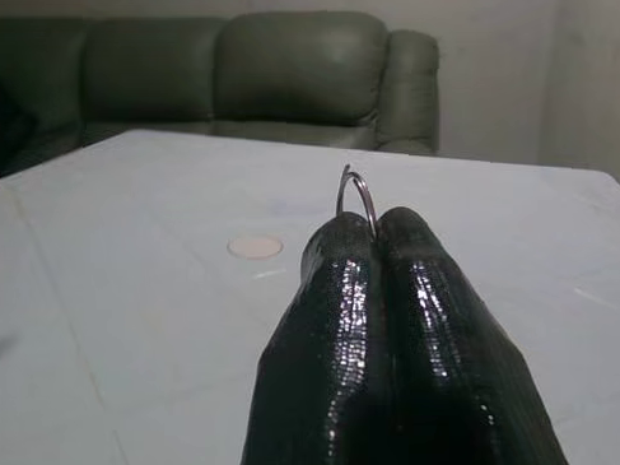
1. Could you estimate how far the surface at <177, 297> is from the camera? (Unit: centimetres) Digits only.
39.1
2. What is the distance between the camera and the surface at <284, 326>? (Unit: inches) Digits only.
2.7
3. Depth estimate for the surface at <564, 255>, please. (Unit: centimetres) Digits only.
45.3
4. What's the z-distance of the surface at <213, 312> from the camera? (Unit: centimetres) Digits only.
37.1
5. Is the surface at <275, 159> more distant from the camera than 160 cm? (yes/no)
No
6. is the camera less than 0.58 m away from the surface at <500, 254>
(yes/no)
Yes
